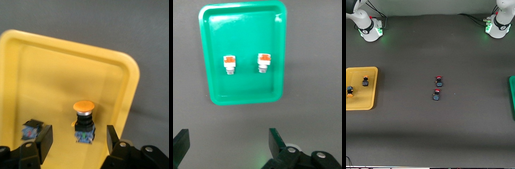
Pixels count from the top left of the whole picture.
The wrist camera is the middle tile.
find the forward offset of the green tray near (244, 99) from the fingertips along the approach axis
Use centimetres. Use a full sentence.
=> The forward offset of the green tray near (244, 99) from the gripper's fingertips along the approach axis is 35 centimeters.
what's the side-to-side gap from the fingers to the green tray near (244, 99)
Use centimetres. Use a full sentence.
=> The lateral move that lines the hand up with the green tray near (244, 99) is 3 centimeters to the right.
